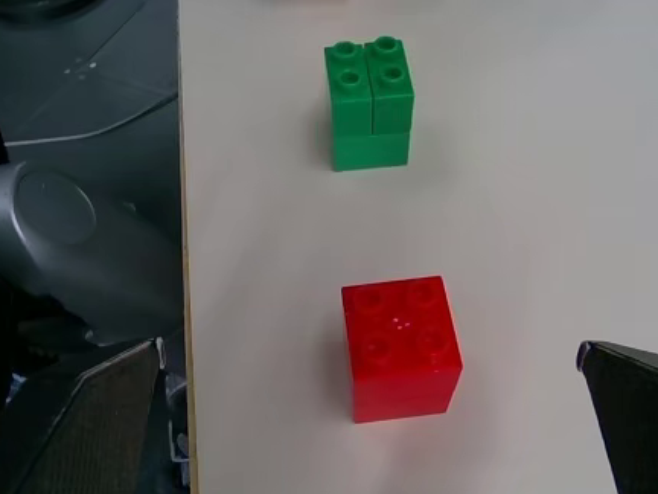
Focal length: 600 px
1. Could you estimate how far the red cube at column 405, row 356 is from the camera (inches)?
The z-distance from the camera to the red cube at column 405, row 356 is 6.6in.
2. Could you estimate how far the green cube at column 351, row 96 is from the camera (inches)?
The z-distance from the camera to the green cube at column 351, row 96 is 8.5in.
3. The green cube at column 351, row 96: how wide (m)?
To grasp the green cube at column 351, row 96, the gripper must open about 0.014m.
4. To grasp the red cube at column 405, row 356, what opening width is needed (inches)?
To grasp the red cube at column 405, row 356, the gripper must open about 1.2in.
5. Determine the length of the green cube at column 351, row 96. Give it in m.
The physical length of the green cube at column 351, row 96 comes to roughly 0.035m.
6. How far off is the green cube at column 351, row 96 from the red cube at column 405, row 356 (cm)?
In the real scene, the red cube at column 405, row 356 and the green cube at column 351, row 96 are separated by 10.4cm, point to point.
